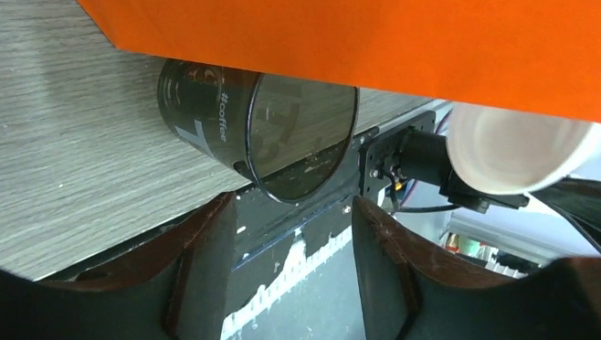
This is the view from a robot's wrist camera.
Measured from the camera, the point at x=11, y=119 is 0.175 m away.
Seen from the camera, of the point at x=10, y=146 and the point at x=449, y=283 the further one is the point at x=10, y=146.
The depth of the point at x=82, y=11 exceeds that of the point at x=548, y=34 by 0.114 m.
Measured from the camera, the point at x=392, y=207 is 0.546 m away.
